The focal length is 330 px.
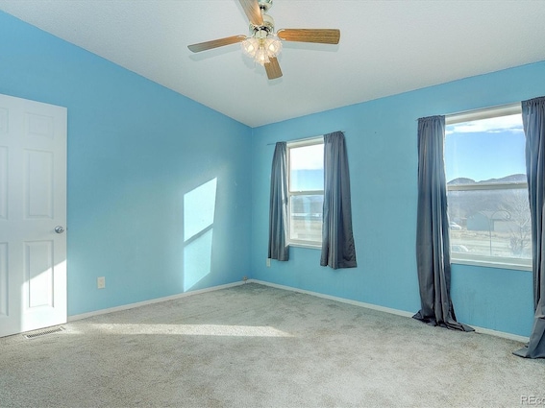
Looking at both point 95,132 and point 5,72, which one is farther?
point 95,132

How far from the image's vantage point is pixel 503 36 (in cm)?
254

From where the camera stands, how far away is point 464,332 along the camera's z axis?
10.1ft

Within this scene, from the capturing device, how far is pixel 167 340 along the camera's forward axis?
9.42 ft

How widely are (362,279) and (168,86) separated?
3.44 metres

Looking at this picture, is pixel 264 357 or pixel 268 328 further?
pixel 268 328

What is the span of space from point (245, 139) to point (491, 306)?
386cm

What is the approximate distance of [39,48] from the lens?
325 cm

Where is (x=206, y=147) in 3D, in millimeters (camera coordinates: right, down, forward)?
(-943, -809, 4663)

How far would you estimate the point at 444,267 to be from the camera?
324cm

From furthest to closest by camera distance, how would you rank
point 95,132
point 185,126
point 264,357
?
point 185,126, point 95,132, point 264,357

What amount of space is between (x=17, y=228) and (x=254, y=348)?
7.91ft

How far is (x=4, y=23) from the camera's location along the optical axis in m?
3.05

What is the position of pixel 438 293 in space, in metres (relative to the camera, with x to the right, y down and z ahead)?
(1.65, 0.89, 3.23)

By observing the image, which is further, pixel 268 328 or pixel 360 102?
pixel 360 102

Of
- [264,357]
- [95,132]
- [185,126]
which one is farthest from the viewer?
[185,126]

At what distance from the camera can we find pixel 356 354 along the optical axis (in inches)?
102

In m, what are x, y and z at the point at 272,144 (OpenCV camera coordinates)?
(0.00, -0.91, 5.00)

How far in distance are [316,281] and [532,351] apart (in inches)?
92.2

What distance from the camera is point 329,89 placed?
375cm

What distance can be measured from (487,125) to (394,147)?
2.95 feet

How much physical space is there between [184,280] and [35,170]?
2117 millimetres

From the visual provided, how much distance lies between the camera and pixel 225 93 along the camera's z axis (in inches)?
165
